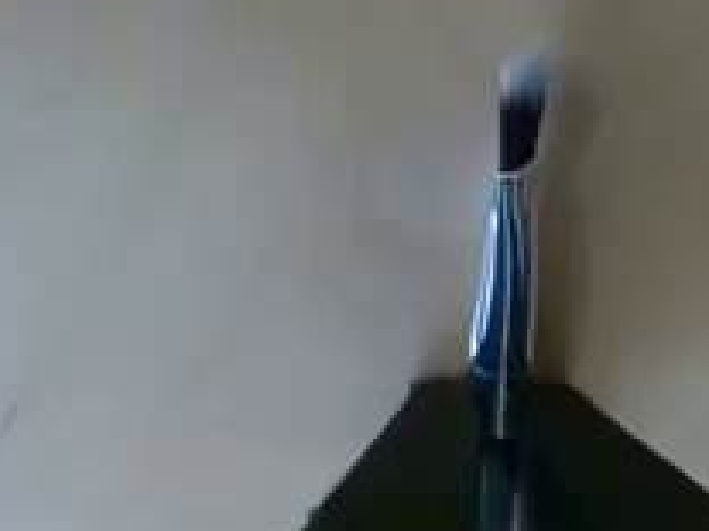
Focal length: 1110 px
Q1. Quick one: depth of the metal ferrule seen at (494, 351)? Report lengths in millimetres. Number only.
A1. 88

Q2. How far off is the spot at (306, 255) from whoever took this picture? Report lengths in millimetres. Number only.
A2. 83

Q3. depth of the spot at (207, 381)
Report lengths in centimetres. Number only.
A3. 9.2

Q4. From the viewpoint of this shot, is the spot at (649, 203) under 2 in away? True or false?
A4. False

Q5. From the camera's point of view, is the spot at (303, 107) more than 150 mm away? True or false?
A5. False

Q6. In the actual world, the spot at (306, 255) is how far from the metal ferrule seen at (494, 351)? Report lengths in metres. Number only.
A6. 0.017

